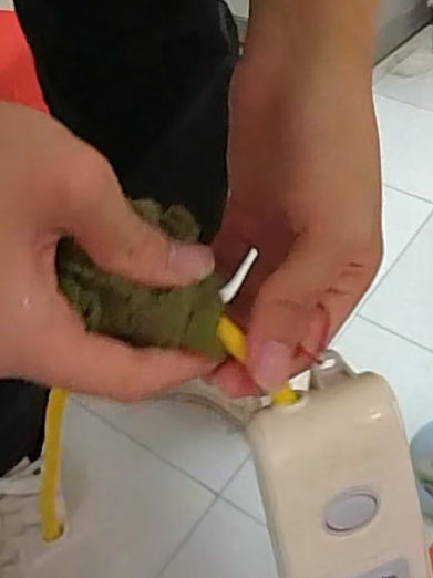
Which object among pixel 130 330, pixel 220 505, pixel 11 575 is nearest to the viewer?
pixel 130 330

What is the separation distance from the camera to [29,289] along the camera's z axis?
213mm

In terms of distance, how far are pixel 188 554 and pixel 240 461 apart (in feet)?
0.361

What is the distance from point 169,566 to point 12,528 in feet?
0.508

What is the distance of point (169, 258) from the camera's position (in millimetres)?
243

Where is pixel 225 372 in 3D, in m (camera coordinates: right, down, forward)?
(0.005, 0.028, 0.252)

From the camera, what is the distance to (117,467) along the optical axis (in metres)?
0.762

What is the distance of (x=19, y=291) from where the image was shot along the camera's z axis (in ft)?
0.695

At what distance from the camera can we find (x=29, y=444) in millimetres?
682

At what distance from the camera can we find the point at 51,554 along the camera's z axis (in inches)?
26.71

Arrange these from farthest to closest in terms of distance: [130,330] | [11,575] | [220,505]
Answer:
[220,505]
[11,575]
[130,330]

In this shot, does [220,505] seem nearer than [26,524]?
No

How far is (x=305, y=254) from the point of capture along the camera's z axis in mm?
242

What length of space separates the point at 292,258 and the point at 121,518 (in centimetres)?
55.5

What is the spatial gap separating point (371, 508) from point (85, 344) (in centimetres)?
12.0

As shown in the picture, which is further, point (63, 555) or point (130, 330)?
point (63, 555)

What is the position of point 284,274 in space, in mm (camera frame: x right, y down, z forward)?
(26, -7, 244)

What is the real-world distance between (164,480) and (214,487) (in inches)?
2.10

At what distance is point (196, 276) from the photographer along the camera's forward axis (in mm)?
244

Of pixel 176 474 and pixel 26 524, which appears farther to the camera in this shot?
pixel 176 474

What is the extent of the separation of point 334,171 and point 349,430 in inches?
3.78

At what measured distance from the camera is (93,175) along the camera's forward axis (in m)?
0.211

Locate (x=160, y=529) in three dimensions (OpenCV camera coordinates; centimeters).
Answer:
(-4.7, 23.1, 73.6)
